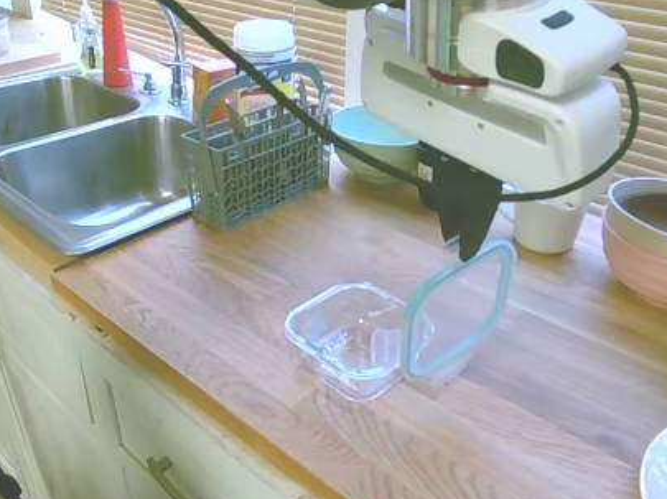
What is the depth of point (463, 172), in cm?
46.8
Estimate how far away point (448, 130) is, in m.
0.45
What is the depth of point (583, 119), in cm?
35.6
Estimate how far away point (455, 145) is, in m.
0.45
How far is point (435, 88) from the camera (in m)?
0.45
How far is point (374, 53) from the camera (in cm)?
47.6
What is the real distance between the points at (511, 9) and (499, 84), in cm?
4.2
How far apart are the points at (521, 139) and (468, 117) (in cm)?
4.2
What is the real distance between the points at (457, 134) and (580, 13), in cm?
11.0
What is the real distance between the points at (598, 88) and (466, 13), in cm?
8.4
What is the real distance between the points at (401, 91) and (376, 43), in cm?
3.8
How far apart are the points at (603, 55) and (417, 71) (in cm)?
13.2
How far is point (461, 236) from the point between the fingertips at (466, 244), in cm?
2.0
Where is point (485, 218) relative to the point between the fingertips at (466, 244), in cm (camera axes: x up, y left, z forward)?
2.0, -0.7, -3.0
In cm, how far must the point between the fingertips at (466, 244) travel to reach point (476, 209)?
5.2
